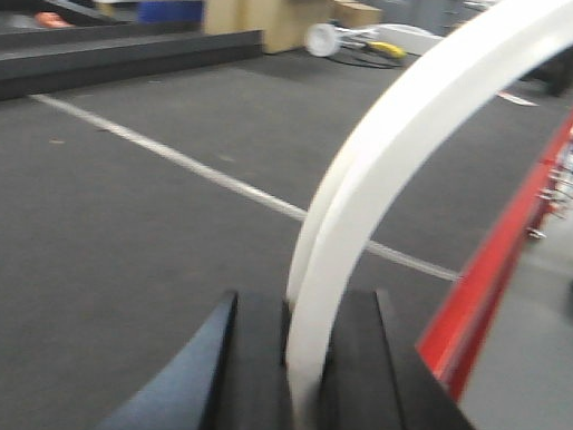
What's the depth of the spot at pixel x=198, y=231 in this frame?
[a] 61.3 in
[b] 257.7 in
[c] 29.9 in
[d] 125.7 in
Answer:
[c]
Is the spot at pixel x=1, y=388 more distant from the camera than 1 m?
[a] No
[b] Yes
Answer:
[a]
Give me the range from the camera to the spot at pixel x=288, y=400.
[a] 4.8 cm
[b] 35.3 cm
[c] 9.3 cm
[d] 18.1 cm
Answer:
[c]
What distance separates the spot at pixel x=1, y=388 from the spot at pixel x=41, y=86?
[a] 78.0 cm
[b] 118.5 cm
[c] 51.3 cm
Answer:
[a]
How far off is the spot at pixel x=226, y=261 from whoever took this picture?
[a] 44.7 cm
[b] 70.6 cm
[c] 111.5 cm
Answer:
[b]
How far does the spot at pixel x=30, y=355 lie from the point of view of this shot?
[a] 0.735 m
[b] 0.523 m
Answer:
[b]
